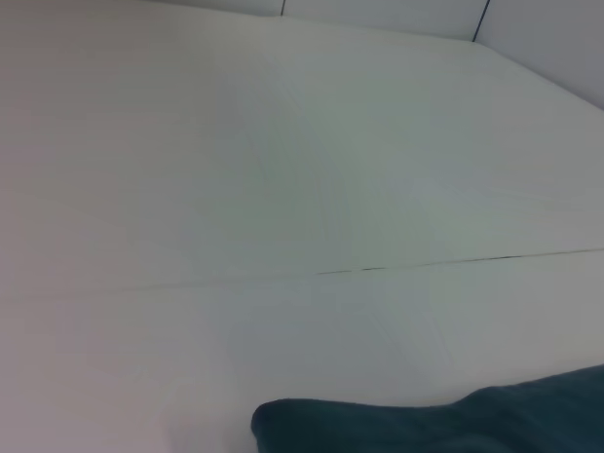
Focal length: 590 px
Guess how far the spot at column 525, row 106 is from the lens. roughly 31.3 in
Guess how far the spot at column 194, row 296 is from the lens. roughly 12.2 in
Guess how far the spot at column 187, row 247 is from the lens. roughly 13.6 in
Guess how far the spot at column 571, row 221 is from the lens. roughly 20.0 in
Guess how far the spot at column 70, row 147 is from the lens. roughly 16.2 in
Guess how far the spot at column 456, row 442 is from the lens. roughly 10.3 in
